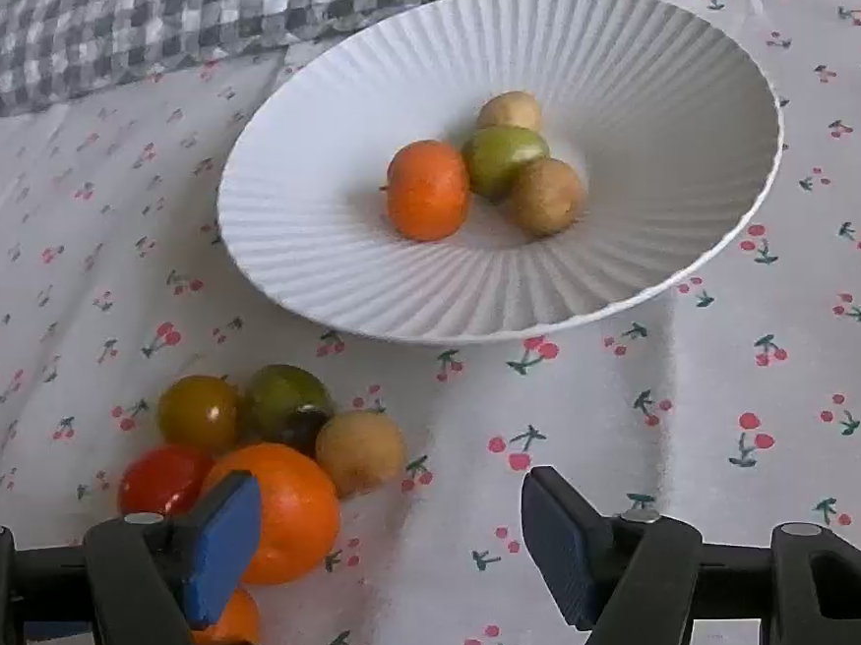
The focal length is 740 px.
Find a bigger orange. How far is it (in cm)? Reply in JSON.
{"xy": [301, 513], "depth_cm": 19.3}
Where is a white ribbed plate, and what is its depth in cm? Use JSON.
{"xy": [662, 109], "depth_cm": 26.8}
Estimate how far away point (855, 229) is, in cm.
22.4
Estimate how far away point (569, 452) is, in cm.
21.0
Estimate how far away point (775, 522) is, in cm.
17.5
